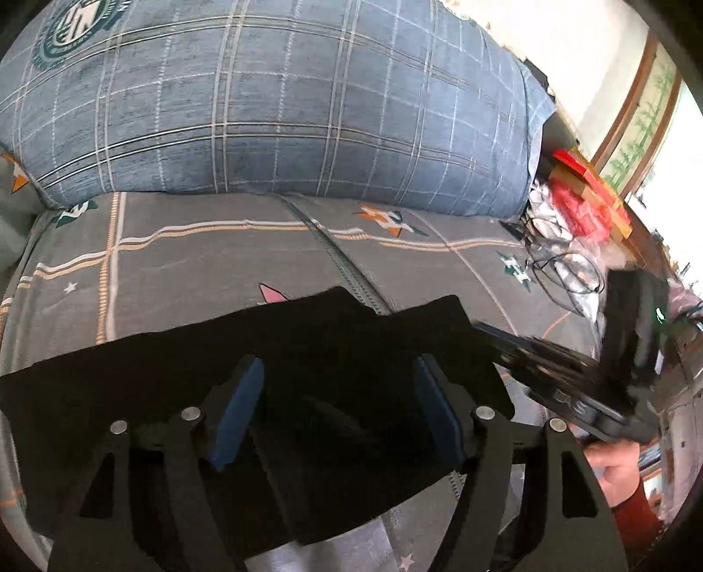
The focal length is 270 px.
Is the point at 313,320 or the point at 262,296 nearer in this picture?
the point at 313,320

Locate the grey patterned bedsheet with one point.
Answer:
(197, 264)

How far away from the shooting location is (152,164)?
24.8 centimetres

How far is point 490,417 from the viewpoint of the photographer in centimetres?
6.8

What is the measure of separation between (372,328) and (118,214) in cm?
30.3

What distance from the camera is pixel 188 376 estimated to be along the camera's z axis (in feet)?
0.447

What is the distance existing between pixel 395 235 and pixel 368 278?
0.396 feet

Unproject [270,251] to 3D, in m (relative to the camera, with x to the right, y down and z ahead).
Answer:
(-0.068, -0.035, 0.259)

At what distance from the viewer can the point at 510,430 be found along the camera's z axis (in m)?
0.062

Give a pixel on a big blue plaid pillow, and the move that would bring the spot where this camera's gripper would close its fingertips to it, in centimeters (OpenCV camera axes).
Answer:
(272,97), offset (-8.4, -27.4, 14.2)

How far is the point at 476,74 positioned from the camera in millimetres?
363

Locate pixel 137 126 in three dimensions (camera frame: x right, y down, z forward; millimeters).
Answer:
(-238, -190, 209)

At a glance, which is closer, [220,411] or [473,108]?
[220,411]

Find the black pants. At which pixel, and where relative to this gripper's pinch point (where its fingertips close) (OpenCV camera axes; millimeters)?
(333, 351), offset (-4, 8, 47)

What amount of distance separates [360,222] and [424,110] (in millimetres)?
240

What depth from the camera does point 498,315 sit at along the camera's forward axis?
315mm

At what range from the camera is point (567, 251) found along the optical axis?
530mm

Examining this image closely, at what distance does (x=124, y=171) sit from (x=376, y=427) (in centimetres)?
37.5

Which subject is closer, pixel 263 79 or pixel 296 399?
pixel 296 399

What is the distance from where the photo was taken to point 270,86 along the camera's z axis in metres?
0.263
